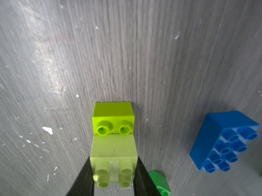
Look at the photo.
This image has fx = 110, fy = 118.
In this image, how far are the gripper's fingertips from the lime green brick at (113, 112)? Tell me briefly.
Distance is 0.043 m.
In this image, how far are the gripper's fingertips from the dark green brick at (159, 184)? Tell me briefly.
Distance is 0.087 m.
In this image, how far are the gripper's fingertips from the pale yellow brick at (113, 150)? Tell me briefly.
Distance is 0.028 m.
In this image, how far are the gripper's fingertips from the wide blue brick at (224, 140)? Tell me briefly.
Distance is 0.098 m.
